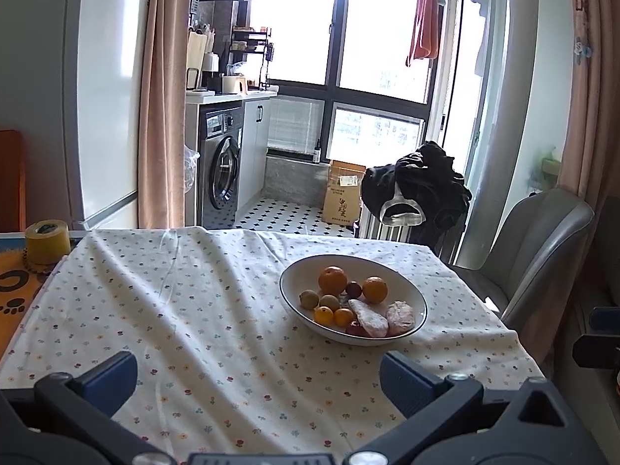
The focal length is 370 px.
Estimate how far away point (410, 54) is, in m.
1.950
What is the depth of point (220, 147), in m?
1.940
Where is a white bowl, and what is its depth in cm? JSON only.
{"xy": [301, 274], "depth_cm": 53.3}
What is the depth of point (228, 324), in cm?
46.4
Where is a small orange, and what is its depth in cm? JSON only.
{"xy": [323, 315], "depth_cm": 45.9}
